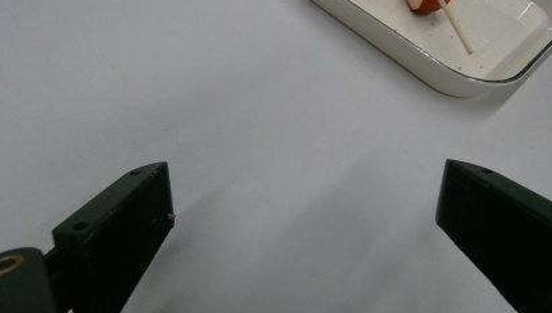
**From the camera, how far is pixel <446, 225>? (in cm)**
9 cm

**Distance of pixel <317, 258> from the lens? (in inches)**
4 in

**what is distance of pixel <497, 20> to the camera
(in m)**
0.20 m

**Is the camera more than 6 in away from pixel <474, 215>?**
no

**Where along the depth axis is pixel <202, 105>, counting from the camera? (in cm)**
14 cm

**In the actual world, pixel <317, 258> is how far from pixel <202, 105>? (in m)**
0.09 m

